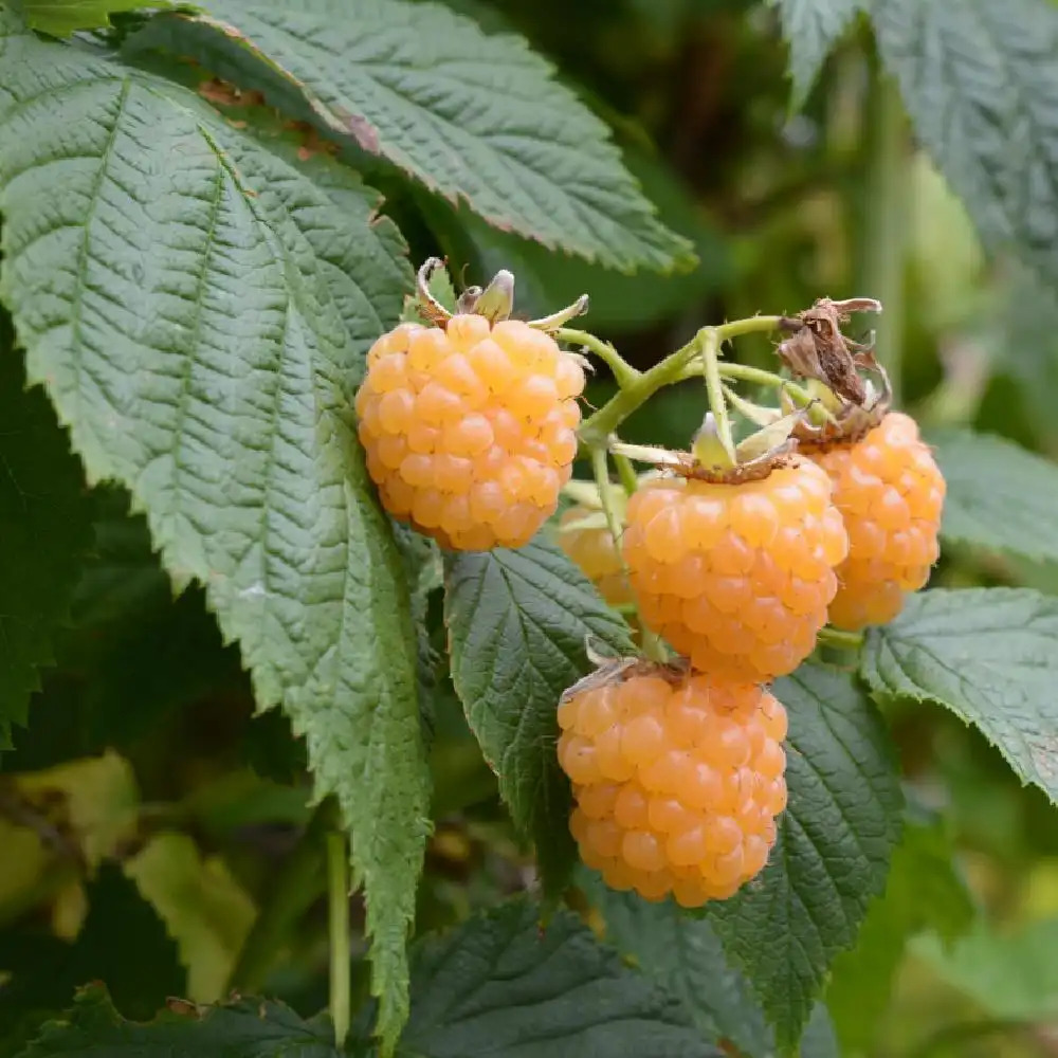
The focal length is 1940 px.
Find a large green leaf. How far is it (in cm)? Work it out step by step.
Position in the image: (818, 849)
Edges: (780, 1049), (850, 677)
Size in pixels = √((850 − 780)² + (1049 − 677)²) = 379 px
Actual size ≈ 3.6 cm
Depth = focal length × actual size / size in pixels = 1940 × 3.6 / 379 = 18.4 cm
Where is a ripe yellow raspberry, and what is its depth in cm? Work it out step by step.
Position in the image: (673, 780)
Edges: (618, 678), (734, 890)
Size in pixels = √((734 − 618)² + (890 − 678)²) = 242 px
Actual size ≈ 2.0 cm
Depth = focal length × actual size / size in pixels = 1940 × 2.0 / 242 = 16.0 cm
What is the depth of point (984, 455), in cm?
26.6
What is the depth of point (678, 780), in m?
0.162
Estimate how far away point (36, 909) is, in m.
0.245
